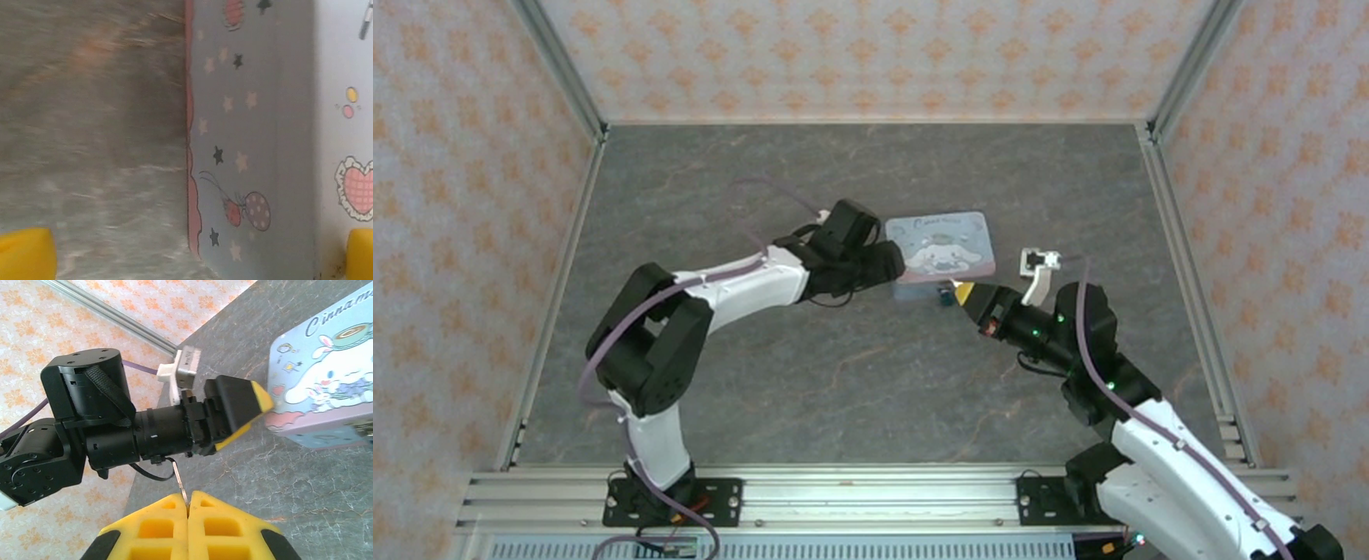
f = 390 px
| side offset the pale blue cartoon-printed tin located at (304, 84) | 2.5 centimeters to the right |
| the pale blue cartoon-printed tin located at (304, 84) distance along gripper axis | 1.5 centimeters |
